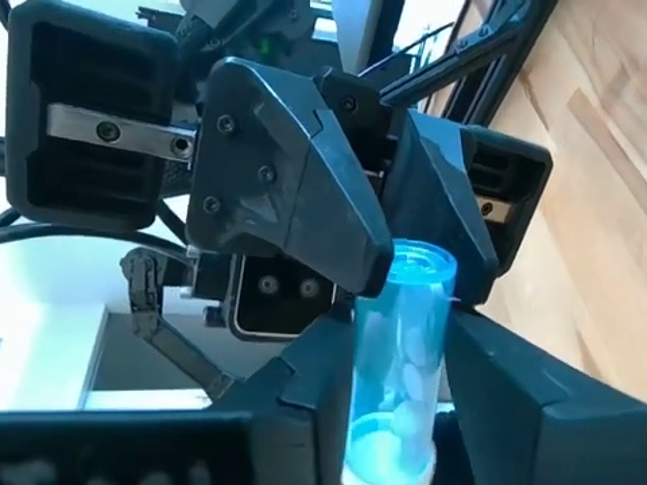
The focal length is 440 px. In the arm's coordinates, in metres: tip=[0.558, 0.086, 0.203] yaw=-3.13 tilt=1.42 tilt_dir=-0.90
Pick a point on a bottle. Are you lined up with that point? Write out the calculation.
Bottle: pixel (394, 364)
Going straight down, the gripper lands: right of the image
Error right in the image ~ 0.006 m (measured parallel to the ground, though from here the point appears left of the landing spot)
Error up in the image ~ -0.013 m
Image right, in the arm's axes = (cos(yaw), sin(yaw)) = (cos(-3.13), sin(-3.13)) = (-1.000, -0.012)
Image up, in the arm's axes = (-sin(yaw), cos(yaw)) = (0.012, -1.000)
Move = error right * image right + error up * image up = 0.006 * (-1.000, -0.012) + (-0.013) * (0.012, -1.000) = (-0.006, 0.013) m
Goal = tip + move = (0.558, 0.086) + (-0.006, 0.013) = (0.552, 0.099) m
Distance to move = sqrt((-0.006)**2 + 0.013**2) = 0.014 m
Lined up (within 0.02 m)? 0.014 < 0.02, so yes
